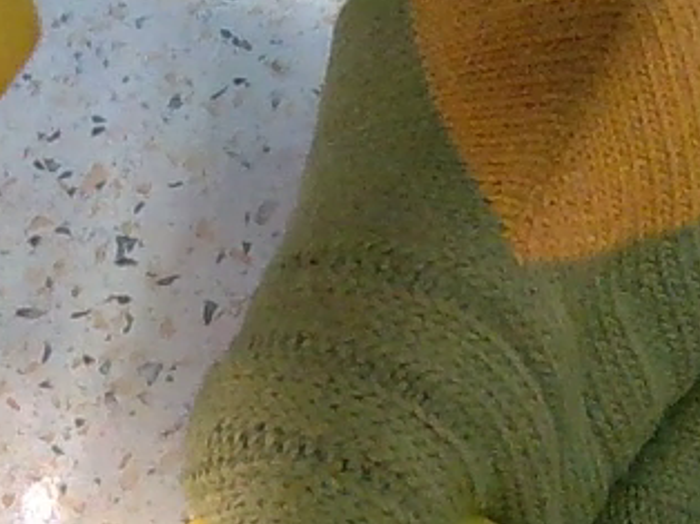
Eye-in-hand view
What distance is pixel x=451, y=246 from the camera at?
9 centimeters
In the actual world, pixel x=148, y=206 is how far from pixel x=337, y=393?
7 centimeters
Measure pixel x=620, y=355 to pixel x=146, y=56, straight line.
10 centimeters
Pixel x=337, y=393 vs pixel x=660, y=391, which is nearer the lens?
pixel x=337, y=393
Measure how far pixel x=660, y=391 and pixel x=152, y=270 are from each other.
8 centimeters
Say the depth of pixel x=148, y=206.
14 centimeters
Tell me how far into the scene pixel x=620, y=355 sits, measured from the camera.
10 centimeters
